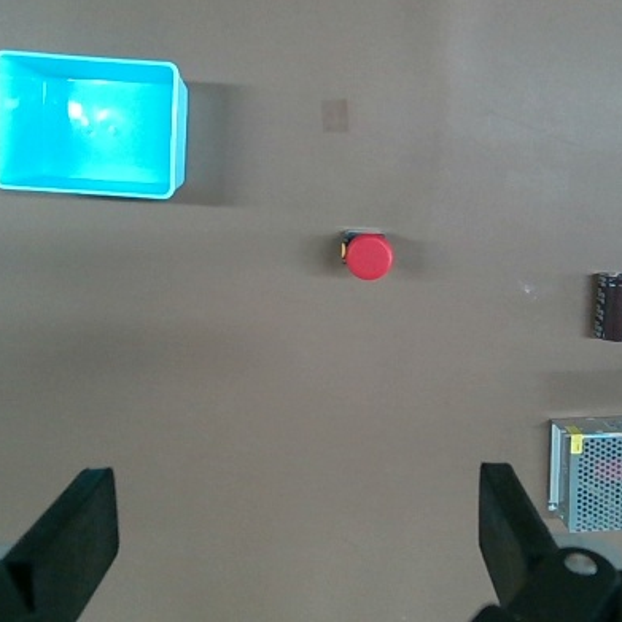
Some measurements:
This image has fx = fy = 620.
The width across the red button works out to 4 cm.
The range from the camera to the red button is 51 cm.
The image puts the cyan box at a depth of 56 cm.
